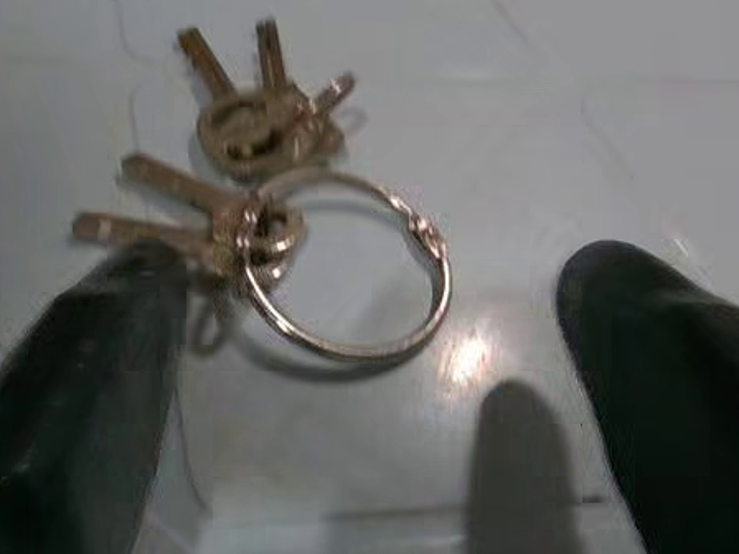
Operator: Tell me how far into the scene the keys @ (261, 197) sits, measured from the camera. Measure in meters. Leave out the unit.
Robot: 0.129
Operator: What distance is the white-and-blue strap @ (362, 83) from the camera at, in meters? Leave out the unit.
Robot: Can't see any white-and-blue strap.
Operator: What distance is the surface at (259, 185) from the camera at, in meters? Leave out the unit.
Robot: 0.133
